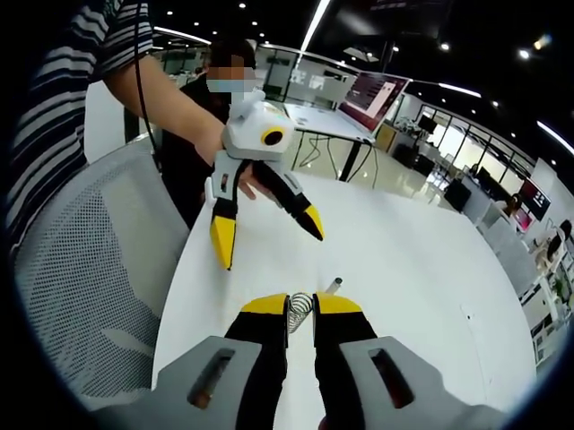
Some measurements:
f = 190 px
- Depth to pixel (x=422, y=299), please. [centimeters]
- 28.2 cm
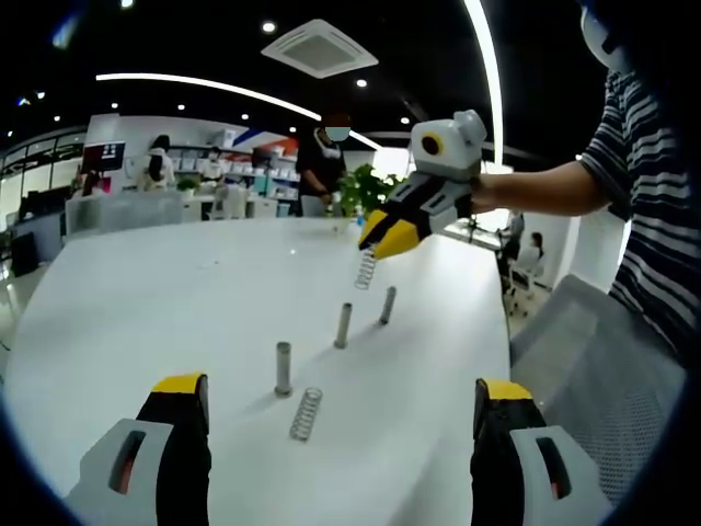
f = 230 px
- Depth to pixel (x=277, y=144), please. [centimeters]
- 467.0 cm
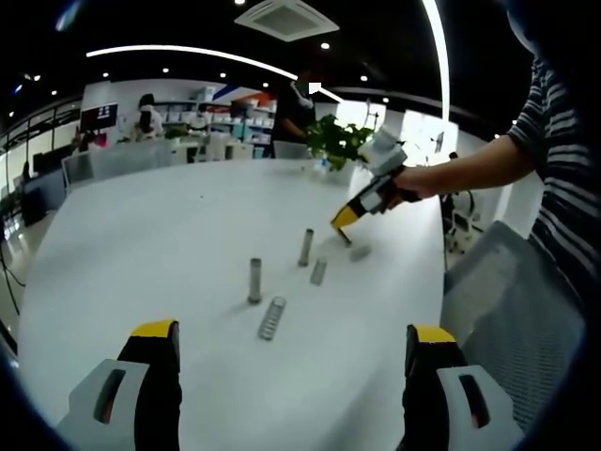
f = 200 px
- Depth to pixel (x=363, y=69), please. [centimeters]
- 288.2 cm
